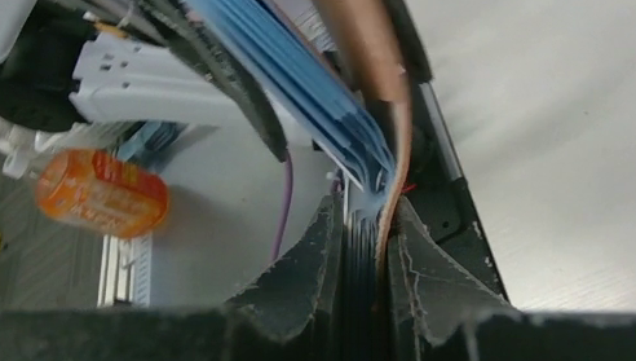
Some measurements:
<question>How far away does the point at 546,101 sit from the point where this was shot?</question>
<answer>about 0.481 m</answer>
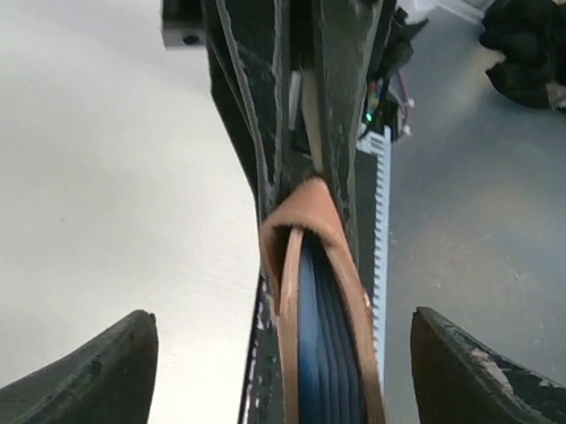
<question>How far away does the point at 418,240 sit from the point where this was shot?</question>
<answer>about 0.611 m</answer>
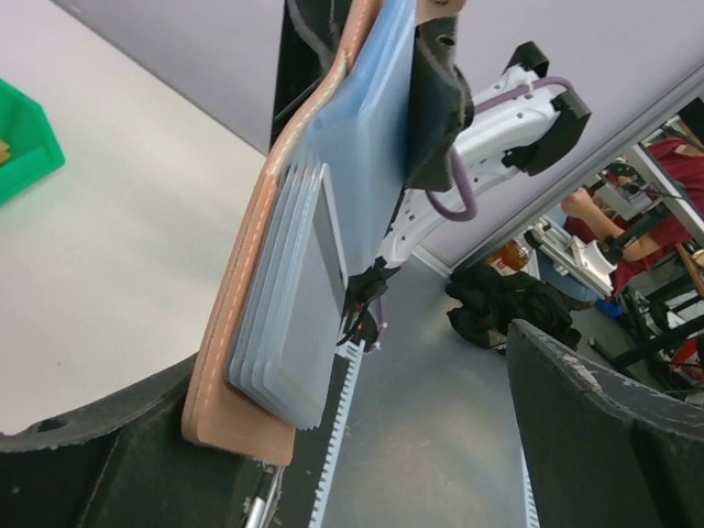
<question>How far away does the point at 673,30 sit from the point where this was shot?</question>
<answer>about 0.652 m</answer>
